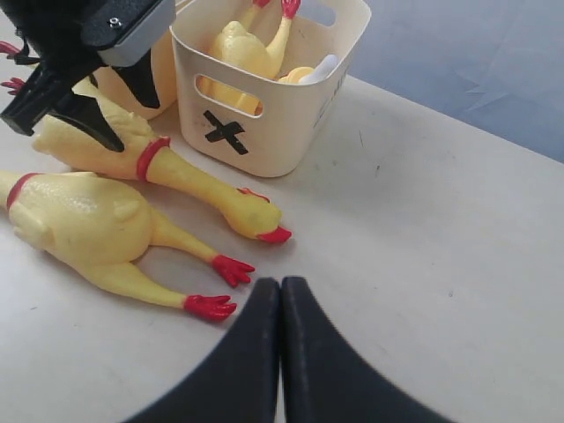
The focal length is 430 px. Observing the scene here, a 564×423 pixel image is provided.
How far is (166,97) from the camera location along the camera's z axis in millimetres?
557

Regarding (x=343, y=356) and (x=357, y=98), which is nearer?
(x=343, y=356)

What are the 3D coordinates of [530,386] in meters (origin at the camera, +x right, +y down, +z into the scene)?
(0.229, 0.177, 0.402)

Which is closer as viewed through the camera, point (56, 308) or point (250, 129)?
point (56, 308)

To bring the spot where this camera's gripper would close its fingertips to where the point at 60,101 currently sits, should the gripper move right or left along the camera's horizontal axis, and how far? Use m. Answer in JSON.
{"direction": "left", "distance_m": 0.162}

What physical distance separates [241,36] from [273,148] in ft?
0.46

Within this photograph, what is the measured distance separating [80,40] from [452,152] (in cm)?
49.8

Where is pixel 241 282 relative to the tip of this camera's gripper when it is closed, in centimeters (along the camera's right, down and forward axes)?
(-3.8, 5.5, 30.2)

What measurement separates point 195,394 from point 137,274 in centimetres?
34.4

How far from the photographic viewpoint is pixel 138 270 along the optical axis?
15.52 inches

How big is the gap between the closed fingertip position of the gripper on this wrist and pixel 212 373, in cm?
4.9

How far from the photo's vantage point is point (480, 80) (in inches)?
29.32

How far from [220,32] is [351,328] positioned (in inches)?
15.17

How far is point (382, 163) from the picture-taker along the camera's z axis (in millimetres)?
577

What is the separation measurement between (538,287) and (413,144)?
0.24 meters

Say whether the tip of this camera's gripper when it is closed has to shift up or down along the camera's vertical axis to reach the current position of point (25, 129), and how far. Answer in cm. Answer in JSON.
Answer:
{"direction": "up", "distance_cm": 7.6}

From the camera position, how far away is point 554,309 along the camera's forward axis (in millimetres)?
464

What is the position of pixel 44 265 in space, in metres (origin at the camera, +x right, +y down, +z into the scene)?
(-0.217, 0.067, 0.402)

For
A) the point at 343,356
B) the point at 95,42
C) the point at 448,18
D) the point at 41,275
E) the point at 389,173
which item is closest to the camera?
the point at 343,356

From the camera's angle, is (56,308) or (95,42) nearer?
(95,42)

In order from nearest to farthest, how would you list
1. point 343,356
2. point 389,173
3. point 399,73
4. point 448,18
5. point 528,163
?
point 343,356
point 389,173
point 528,163
point 448,18
point 399,73

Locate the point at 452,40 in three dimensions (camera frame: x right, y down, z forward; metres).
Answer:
(0.285, -0.254, 0.726)

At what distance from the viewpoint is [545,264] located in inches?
19.88

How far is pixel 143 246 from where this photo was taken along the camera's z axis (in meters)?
0.40

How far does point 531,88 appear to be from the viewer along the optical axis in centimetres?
71.1

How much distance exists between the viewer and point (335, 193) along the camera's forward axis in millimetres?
525

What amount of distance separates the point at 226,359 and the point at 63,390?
32.8 cm
